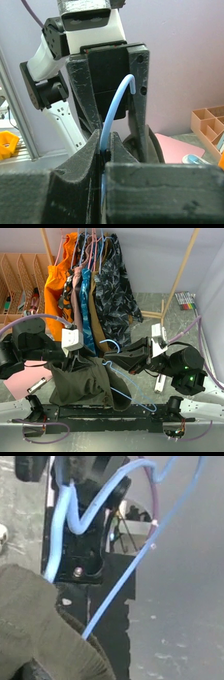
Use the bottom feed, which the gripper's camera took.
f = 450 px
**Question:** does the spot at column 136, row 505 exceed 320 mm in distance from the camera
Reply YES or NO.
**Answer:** YES

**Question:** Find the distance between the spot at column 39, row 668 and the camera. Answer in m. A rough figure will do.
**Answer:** 0.12 m

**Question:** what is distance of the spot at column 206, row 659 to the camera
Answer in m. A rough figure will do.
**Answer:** 0.58 m

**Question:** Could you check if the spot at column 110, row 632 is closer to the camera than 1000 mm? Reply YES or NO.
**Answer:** YES

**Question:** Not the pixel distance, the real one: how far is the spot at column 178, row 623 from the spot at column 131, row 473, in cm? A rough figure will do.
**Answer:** 24 cm

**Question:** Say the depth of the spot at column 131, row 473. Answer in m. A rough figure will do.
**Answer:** 0.71 m

